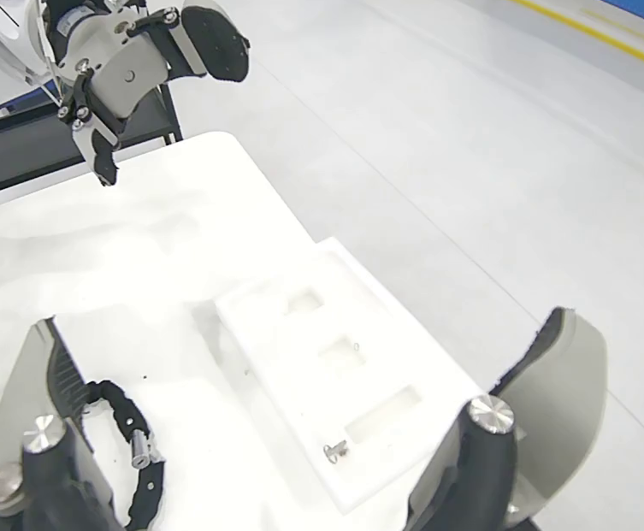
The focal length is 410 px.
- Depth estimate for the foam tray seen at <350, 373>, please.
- 49.4 centimeters
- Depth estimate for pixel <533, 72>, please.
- 215.9 centimeters
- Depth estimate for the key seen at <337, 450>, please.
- 43.4 centimeters
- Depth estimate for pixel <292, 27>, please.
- 241.5 centimeters
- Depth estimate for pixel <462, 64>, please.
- 217.9 centimeters
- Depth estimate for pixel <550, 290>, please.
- 136.2 centimeters
